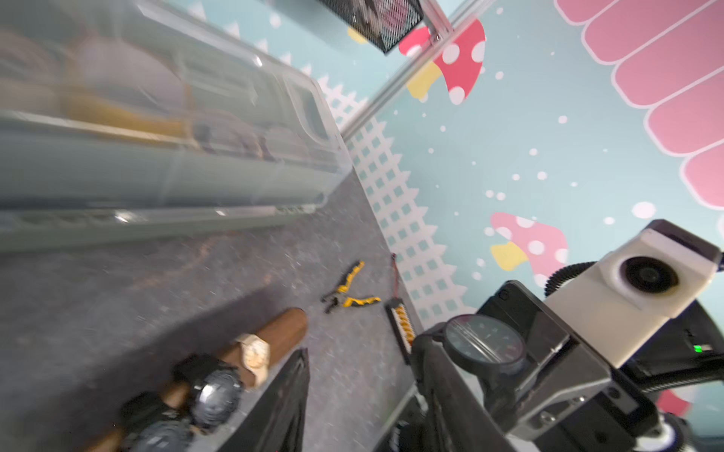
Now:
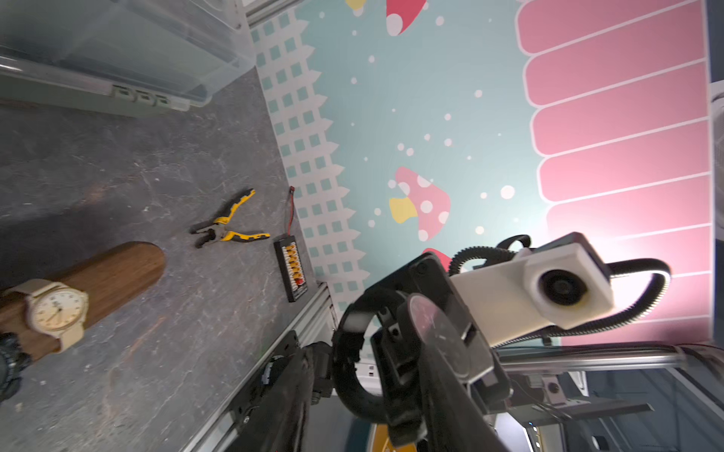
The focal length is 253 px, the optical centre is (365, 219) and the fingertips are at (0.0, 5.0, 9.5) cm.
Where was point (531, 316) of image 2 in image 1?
[637, 314]
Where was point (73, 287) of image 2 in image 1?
[261, 338]
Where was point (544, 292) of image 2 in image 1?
[631, 284]
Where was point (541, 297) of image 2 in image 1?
[630, 290]
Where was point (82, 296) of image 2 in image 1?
[266, 345]
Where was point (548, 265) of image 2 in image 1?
[619, 256]
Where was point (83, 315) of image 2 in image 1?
[267, 359]
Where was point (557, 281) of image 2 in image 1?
[640, 271]
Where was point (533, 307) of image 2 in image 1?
[628, 303]
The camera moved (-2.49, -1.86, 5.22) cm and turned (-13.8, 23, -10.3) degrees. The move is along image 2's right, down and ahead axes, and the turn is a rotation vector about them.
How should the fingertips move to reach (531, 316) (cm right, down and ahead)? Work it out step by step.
In image 1: (637, 314)
Lens distortion: small
Without the rotation = (637, 314) rotated by (13.8, -23, 10.3) degrees = (460, 260)
Disparity in x = 460 − 531 = -71 px
Pixels from centre = 460 − 365 = 95 px
Depth = (focal length × move right − pixels from centre × move ahead) ÷ disparity = (253 × (-2.49) − 95 × 5.22) ÷ (-71) = (-629.97 − 495.9) ÷ (-71) = -1125.87 ÷ (-71) = 15.9 cm
Right of the camera ≈ 10.5 cm
Down from the camera ≈ 5.7 cm
From the fingertips = (right, down, depth) − fingertips = (10.5, 5.7, 15.9) − (0.0, 5.0, 9.5) = (10.5, 0.7, 6.4) cm
Would closing now pinch that exact spot? no
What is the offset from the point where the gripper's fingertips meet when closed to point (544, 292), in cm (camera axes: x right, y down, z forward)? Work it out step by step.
In image 1: (631, 284)
Lens distortion: small
Without the rotation = (631, 284) rotated by (13.8, -23, 10.3) degrees = (463, 239)
Disparity in x = 463 − 544 = -81 px
Pixels from centre = 463 − 365 = 98 px
Depth = (focal length × move right − pixels from centre × move ahead) ÷ disparity = (253 × (-2.49) − 98 × 5.22) ÷ (-81) = (-629.97 − 511.56) ÷ (-81) = -1141.53 ÷ (-81) = 14.1 cm
Right of the camera ≈ 10.0 cm
Down from the camera ≈ 3.8 cm
From the fingertips = (right, down, depth) − fingertips = (10.0, 3.8, 14.1) − (0.0, 5.0, 9.5) = (10.0, -1.2, 4.6) cm
Would closing now pinch that exact spot? no
